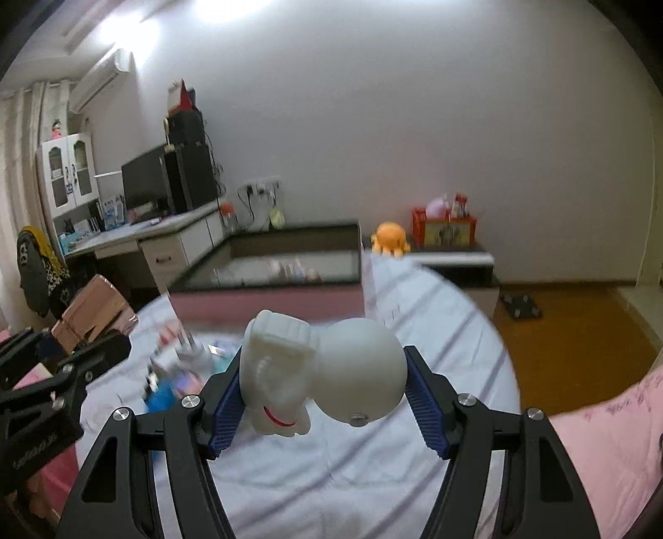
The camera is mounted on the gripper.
How far does the camera sit from the point at (173,376)?
Answer:
20.2 cm
If I'm looking through this camera, how far away is the point at (206,329)?
Answer:
31.1 cm
Need the closer of the point at (132,211) and the point at (280,444) to the camera.
Answer:
the point at (280,444)
